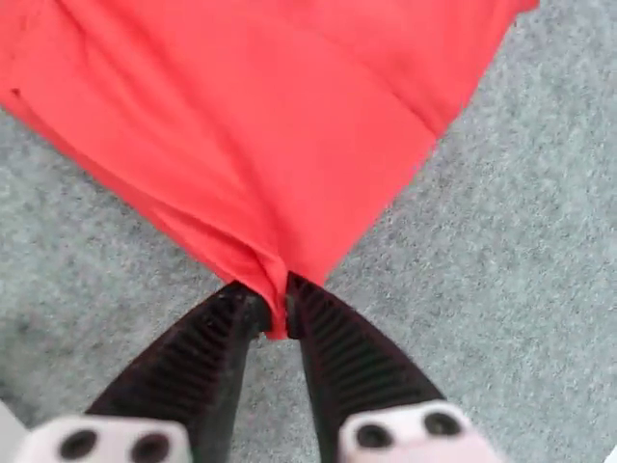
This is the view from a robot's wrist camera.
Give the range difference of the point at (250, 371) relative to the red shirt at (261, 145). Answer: About 4.1 cm.
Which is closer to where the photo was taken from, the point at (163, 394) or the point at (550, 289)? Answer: The point at (163, 394).
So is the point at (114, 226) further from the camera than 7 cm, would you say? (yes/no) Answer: Yes.
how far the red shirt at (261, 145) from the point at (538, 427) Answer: About 30.0 cm.
